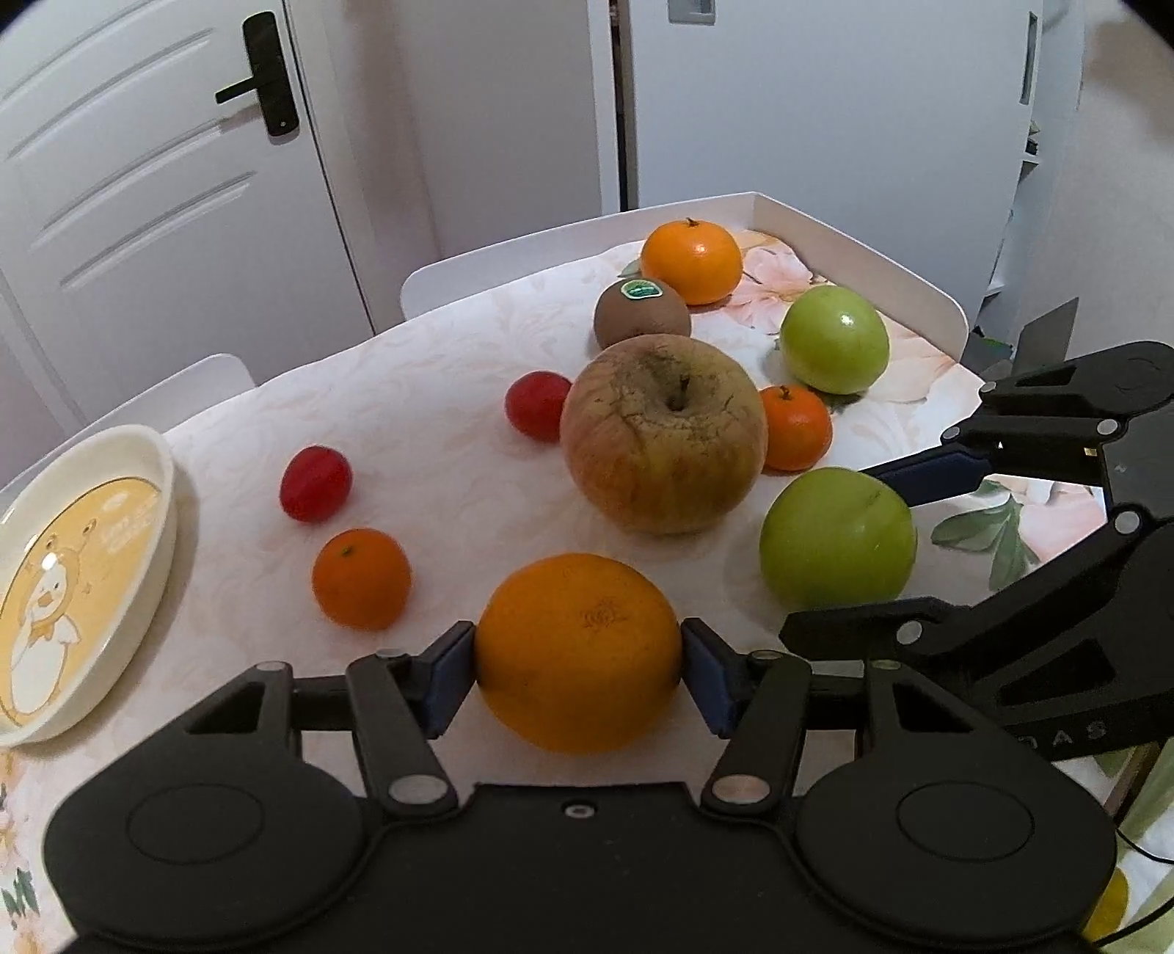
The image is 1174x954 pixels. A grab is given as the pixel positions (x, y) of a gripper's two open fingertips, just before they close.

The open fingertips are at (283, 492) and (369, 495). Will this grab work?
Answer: Yes

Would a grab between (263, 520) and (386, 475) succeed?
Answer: Yes

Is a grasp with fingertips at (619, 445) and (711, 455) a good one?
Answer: No

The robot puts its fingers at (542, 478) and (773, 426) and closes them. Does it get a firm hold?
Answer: Yes

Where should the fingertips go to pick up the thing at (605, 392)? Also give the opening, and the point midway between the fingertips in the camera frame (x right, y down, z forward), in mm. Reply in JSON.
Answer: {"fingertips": [[539, 443], [790, 459]], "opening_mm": 90, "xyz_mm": [29, -20, 189]}

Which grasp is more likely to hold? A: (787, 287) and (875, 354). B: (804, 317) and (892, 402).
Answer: B

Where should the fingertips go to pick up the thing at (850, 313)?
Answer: [[776, 313], [854, 415]]

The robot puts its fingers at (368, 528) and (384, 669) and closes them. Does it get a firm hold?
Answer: Yes

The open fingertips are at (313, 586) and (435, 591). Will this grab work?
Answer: Yes

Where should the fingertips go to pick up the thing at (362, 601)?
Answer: [[309, 639], [432, 548]]

